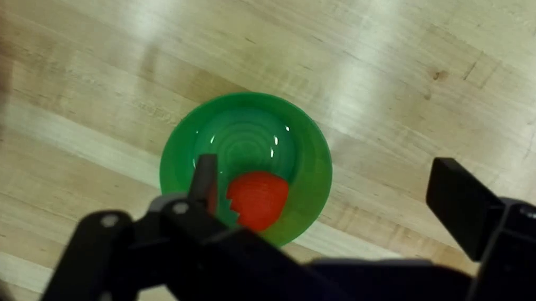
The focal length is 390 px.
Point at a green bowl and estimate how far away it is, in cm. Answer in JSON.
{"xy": [248, 127], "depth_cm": 30.1}
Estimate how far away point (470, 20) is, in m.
0.30
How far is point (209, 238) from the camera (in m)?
0.09
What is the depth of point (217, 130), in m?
0.30
